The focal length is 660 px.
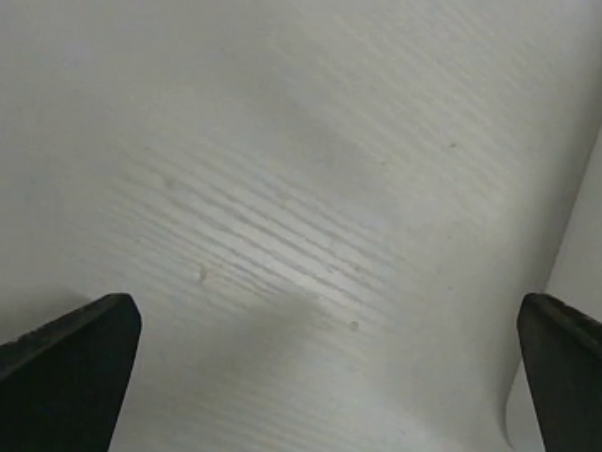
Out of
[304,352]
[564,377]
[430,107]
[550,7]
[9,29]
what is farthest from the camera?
[550,7]

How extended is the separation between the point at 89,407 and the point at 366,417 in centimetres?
9.3

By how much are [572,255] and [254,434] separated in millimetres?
124

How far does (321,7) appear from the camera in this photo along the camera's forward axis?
7.72 inches

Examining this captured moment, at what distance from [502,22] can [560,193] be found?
65mm

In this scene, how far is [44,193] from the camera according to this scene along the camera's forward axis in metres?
0.160

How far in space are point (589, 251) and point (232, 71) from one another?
13.1cm

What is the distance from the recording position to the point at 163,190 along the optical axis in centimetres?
17.2

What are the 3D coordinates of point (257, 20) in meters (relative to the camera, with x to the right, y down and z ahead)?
(-0.012, -0.058, 0.187)

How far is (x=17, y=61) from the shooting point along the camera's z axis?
0.159 meters

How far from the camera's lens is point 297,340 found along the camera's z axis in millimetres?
185

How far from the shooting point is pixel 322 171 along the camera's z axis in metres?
0.192

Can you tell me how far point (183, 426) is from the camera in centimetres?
17.0

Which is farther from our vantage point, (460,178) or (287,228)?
(460,178)

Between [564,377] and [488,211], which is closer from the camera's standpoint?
[564,377]

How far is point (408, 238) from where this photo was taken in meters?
0.204

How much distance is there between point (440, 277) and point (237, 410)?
7.7 centimetres

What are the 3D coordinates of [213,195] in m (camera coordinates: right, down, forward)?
(-0.023, -0.008, 0.178)

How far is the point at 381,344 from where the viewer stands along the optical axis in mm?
197

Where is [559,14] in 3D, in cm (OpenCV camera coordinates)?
(9.7, -8.0, 24.0)

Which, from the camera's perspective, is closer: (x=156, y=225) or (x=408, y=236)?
(x=156, y=225)

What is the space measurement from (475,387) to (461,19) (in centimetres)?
12.4

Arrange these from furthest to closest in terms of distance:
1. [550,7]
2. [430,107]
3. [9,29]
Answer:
1. [550,7]
2. [430,107]
3. [9,29]
